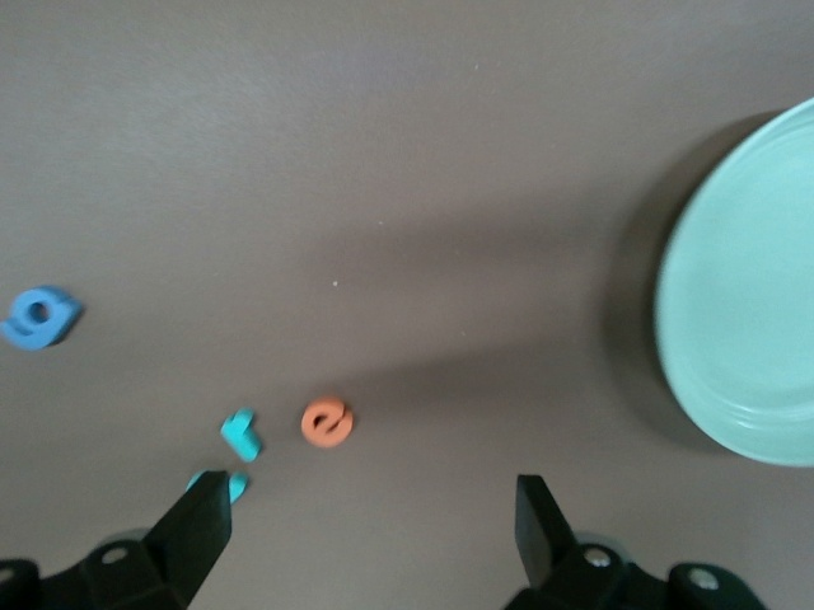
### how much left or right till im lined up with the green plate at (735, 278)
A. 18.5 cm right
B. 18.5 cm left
A

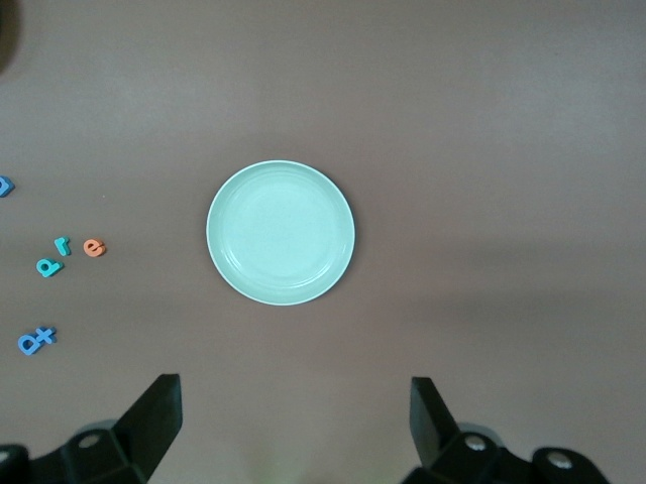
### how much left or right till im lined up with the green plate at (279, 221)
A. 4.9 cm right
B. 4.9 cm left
B

